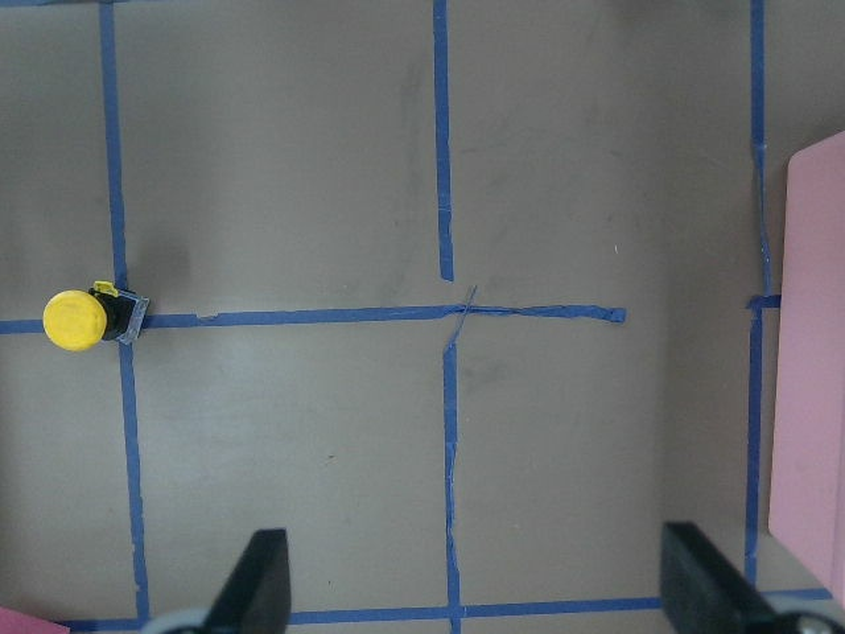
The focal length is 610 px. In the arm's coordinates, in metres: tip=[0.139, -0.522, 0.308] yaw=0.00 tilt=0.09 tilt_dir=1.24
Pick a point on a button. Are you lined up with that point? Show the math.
Button: at (81, 320)
Going straight down, the gripper lands at: (432, 389)
Gap right in the picture ≈ -0.219 m
Gap up in the picture ≈ 0.058 m
Picture right, in the arm's axes = (cos(yaw), sin(yaw)) = (cos(0.00), sin(0.00)) = (1.000, 0.000)
Picture up, in the arm's axes = (-sin(yaw), cos(yaw)) = (0.000, 1.000)
Move = gap right · picture right + gap up · picture up = -0.219 · (1.000, 0.000) + 0.058 · (0.000, 1.000) = (-0.219, 0.058) m
Goal = tip + move = (0.139, -0.522) + (-0.219, 0.058) = (-0.080, -0.464) m
Length of the move = √((-0.219)² + 0.058²) = 0.227 m
Lined up (within 0.02 m)? 0.227 ≥ 0.02, so no
